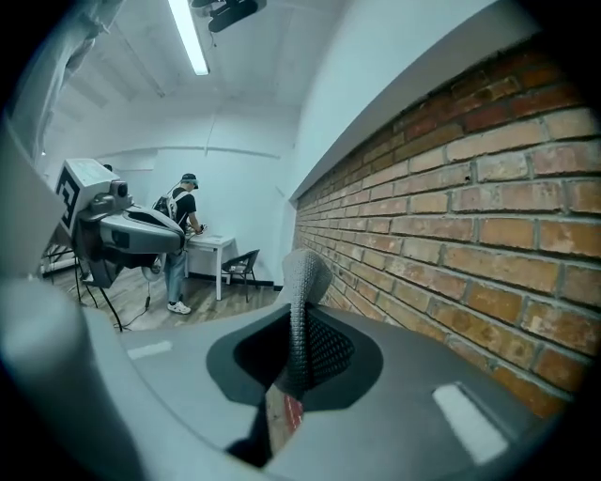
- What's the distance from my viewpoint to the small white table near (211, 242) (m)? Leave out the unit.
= 1.53
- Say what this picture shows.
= A wide-angle view from a gripper shows a room with a brick wall on the right and a person standing at a white table in the background.
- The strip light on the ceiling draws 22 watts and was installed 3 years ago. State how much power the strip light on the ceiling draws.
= The strip light draws 22 watts.
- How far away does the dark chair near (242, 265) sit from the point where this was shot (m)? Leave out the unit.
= 1.81
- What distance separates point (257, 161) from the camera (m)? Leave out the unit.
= 2.06
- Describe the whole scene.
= A grey gripper with a textured finger fills the foreground, and another piece of robotic equipment is at the left. Behind them, a person in a cap and dark top stands at a white table with a dark chair beside it. A brick wall runs along the right, and a strip light hangs from the pale ceiling.
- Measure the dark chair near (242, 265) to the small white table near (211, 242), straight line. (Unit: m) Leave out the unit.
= 0.51
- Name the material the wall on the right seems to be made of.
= Brick with mortar
